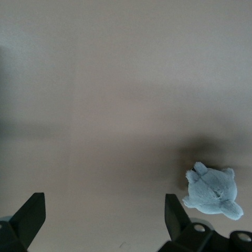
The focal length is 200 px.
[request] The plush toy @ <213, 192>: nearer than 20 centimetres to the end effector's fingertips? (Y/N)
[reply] N
